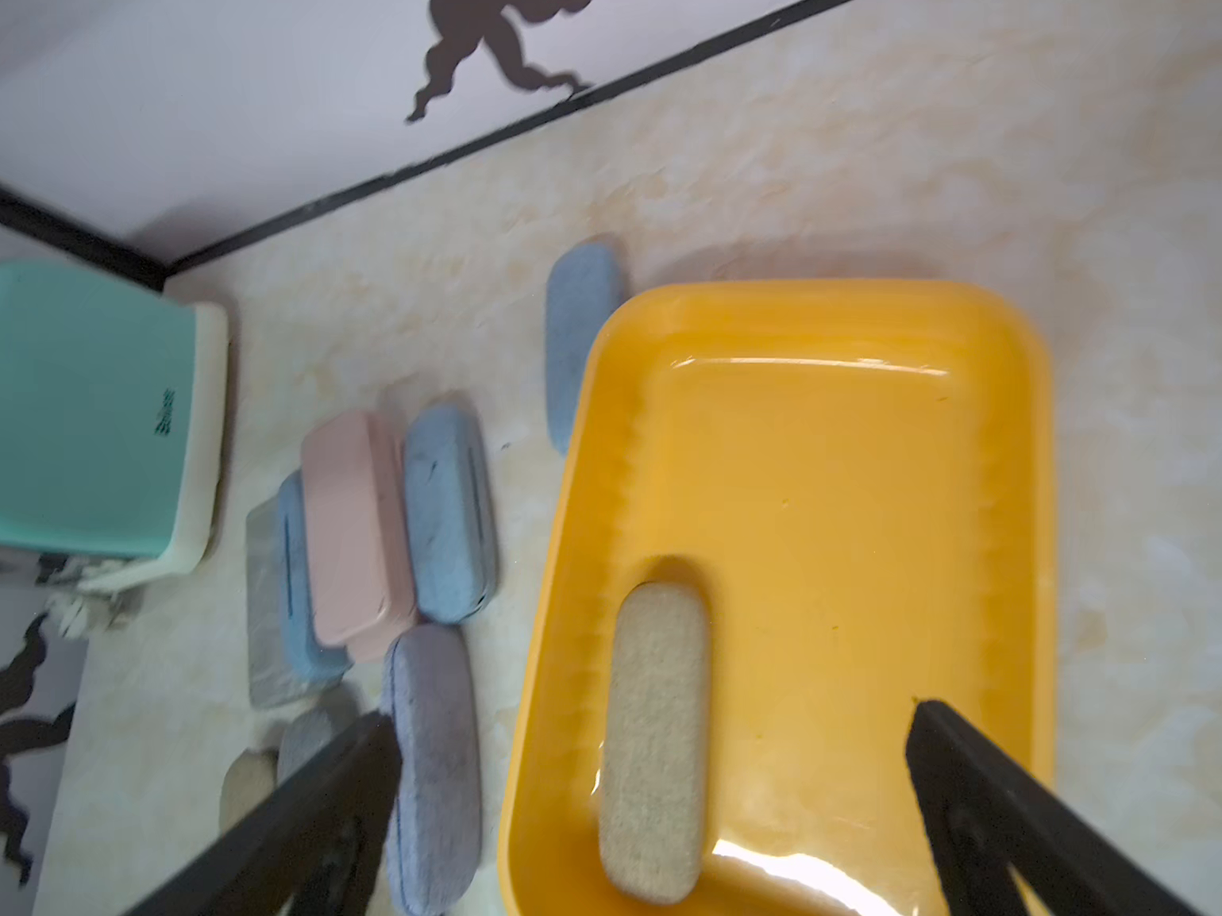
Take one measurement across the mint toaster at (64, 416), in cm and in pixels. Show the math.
Physical size ~ 24.5 cm
Endpoints: (55, 554), (75, 265)
Size in pixels = sqrt((75 - 55)**2 + (554 - 265)**2) = 290 px
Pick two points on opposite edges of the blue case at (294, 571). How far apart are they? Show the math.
Physical size ~ 14.0 cm
Endpoints: (277, 504), (324, 680)
Size in pixels = sqrt((324 - 277)**2 + (680 - 504)**2) = 182 px
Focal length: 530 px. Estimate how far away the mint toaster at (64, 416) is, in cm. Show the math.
Depth = focal length * physical size / size in pixels = 530 * 24.5 / 290 = 44.8 cm
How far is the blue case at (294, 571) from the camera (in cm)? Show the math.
Depth = focal length * physical size / size in pixels = 530 * 14.0 / 182 = 40.8 cm
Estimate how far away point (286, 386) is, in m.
0.569
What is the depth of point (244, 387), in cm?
59.3
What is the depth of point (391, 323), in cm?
53.4
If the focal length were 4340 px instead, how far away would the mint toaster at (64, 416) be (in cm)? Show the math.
Depth = focal length * physical size / size in pixels = 4340 * 24.5 / 290 = 366.7 cm
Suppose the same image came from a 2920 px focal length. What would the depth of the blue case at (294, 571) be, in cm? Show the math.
Depth = focal length * physical size / size in pixels = 2920 * 14.0 / 182 = 224.6 cm
